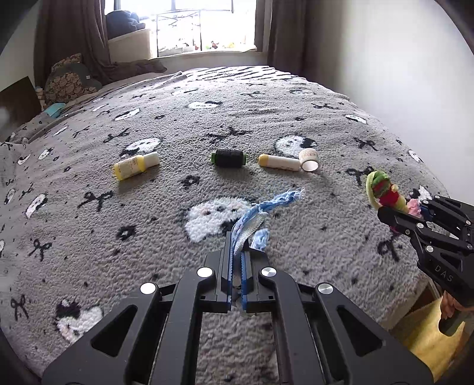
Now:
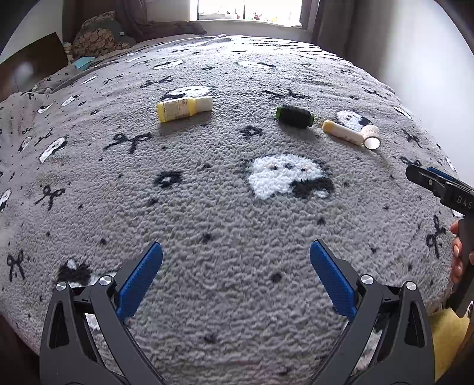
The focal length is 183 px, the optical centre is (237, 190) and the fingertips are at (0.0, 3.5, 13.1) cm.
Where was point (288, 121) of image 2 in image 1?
[223, 165]
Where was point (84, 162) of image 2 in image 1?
[63, 219]
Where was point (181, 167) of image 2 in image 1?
[135, 221]
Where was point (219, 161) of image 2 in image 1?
[163, 213]
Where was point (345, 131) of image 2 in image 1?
[281, 162]
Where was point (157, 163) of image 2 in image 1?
[118, 220]
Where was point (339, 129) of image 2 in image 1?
[273, 161]
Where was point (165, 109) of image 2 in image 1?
[120, 169]
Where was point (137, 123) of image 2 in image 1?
[102, 181]
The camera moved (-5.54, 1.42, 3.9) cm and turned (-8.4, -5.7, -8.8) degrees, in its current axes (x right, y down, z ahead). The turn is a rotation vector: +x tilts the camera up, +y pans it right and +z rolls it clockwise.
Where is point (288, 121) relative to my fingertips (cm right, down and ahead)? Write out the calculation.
In image 1: (223, 165)
Lens distortion: too large to triangulate
Depth ≈ 23.5 cm
Right of the camera ≈ 7.2 cm
Down from the camera ≈ -9.6 cm
From the fingertips = (right, down, depth) − fingertips = (7.2, -9.6, 23.5) − (0.0, 3.5, 13.1) = (7.2, -13.1, 10.4) cm
Between the fingers? no
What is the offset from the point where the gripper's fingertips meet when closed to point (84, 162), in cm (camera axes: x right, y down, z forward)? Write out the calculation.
In image 1: (63, 219)
Lens distortion: too large to triangulate
Depth ≈ 19.5 cm
Right of the camera ≈ -22.4 cm
Down from the camera ≈ -4.2 cm
From the fingertips = (right, down, depth) − fingertips = (-22.4, -4.2, 19.5) − (0.0, 3.5, 13.1) = (-22.4, -7.7, 6.4) cm
Between the fingers? no
